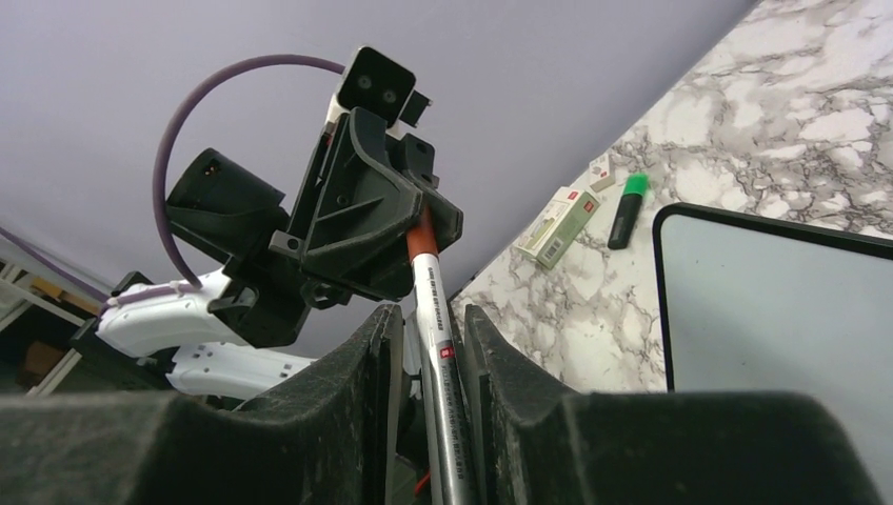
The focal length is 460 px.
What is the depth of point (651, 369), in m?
0.409
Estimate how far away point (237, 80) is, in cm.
60.4
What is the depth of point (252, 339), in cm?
36.6
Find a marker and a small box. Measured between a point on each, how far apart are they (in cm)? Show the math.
Marker: pixel (637, 183), depth ≈ 55.6 cm
Small box: pixel (543, 242), depth ≈ 59.3 cm
Gap across the image ≈ 12.9 cm
Depth gap = 59.3 − 55.6 = 3.7 cm
Straight-line distance = √(gap across the image² + depth gap²) = √(12.9² + 3.7²) = 13.4 cm
